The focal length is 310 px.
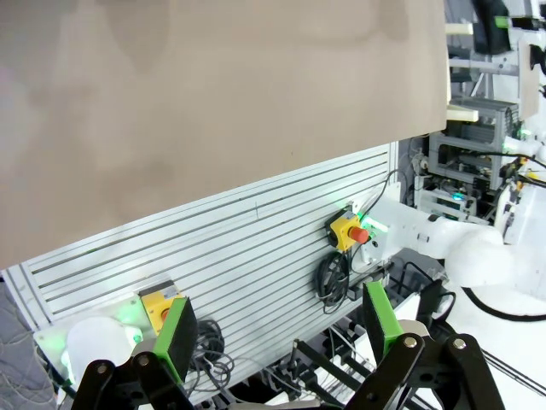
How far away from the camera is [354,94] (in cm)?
54.9

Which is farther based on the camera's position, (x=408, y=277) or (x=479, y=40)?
(x=408, y=277)

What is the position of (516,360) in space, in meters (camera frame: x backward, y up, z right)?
(-2.062, -1.434, 2.317)

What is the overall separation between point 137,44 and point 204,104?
12.1 cm

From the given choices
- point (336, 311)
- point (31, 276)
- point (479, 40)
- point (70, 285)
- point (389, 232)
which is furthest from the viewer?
point (336, 311)

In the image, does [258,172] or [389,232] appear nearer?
[258,172]

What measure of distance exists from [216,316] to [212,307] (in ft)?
0.102

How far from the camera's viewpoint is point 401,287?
9.587 feet

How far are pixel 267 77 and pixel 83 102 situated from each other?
261 mm

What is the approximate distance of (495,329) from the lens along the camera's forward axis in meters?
2.387

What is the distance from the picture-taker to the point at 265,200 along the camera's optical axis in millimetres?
674

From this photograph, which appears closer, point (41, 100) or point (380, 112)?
point (41, 100)

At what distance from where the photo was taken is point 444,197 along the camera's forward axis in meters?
2.495

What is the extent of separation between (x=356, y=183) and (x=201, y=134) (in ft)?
1.783

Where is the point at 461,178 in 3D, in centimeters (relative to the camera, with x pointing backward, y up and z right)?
(-225.9, 27.1, 155.6)

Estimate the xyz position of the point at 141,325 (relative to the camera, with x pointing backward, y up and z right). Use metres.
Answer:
(-0.562, -0.233, -0.274)

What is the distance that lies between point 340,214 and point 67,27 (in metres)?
0.747

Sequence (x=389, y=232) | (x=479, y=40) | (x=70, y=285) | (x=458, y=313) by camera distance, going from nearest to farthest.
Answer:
(x=70, y=285), (x=479, y=40), (x=389, y=232), (x=458, y=313)

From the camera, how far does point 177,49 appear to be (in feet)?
1.127

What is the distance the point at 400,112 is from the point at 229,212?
1.464ft

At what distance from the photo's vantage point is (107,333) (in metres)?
0.471

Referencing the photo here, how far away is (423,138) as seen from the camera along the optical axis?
93.82 inches

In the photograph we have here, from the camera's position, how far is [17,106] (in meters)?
0.246
